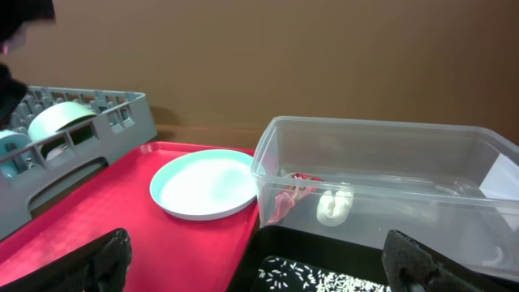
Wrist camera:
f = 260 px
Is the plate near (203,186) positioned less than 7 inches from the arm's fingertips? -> no
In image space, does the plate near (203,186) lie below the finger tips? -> no
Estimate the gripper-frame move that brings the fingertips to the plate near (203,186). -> left: 3.6 inches; down: 6.8 inches; forward: 11.8 inches
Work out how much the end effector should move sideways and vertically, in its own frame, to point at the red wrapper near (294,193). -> right: 1.5 inches; down: 3.6 inches
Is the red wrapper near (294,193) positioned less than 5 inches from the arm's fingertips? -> no
